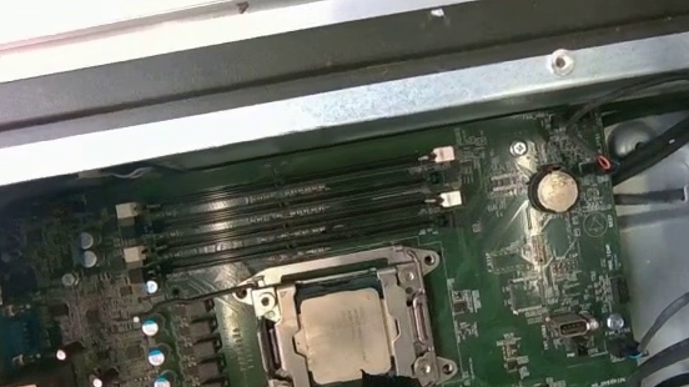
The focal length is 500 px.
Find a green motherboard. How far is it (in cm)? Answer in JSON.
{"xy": [119, 262], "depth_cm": 24.5}
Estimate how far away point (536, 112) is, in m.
0.24
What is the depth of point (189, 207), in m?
0.24
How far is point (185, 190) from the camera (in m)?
0.24
